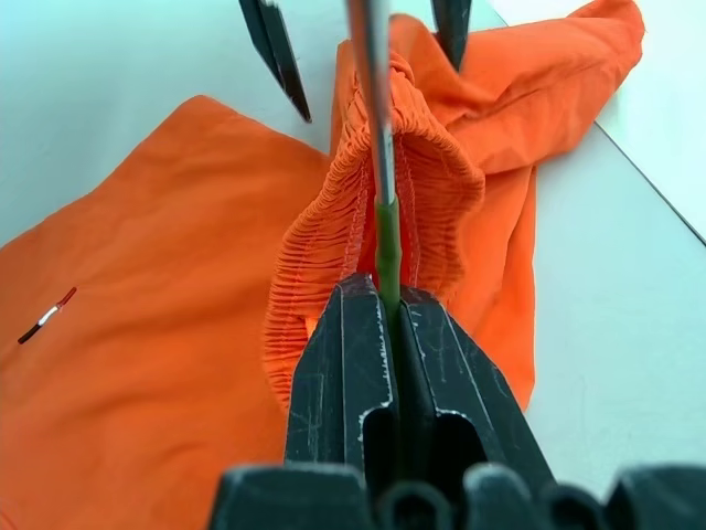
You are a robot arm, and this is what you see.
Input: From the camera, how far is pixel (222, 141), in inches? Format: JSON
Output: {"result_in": 10}
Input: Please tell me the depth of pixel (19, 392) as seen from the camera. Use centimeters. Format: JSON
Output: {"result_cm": 20}
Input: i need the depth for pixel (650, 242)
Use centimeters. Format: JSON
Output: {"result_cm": 28}
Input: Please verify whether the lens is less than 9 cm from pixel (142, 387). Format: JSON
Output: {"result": false}
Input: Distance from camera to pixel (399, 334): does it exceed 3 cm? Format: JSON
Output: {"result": true}
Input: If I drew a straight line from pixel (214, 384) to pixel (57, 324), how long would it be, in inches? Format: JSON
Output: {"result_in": 3}
